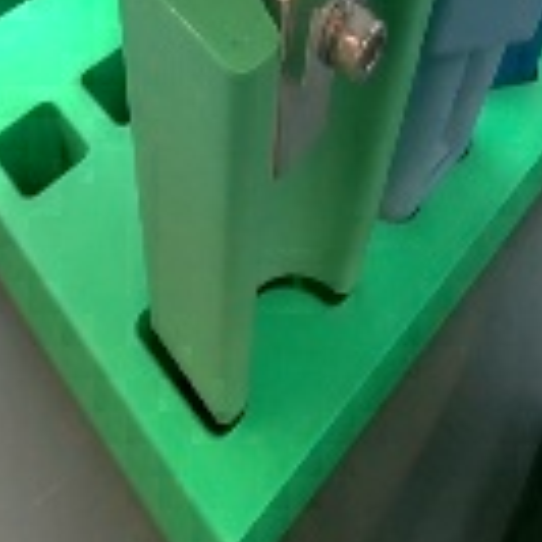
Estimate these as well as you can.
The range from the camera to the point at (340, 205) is 17.6 cm.
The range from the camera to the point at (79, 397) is 21.9 cm.
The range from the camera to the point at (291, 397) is 18.3 cm.
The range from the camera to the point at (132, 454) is 19.4 cm.
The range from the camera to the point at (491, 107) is 24.8 cm.
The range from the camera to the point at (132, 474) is 20.5 cm.
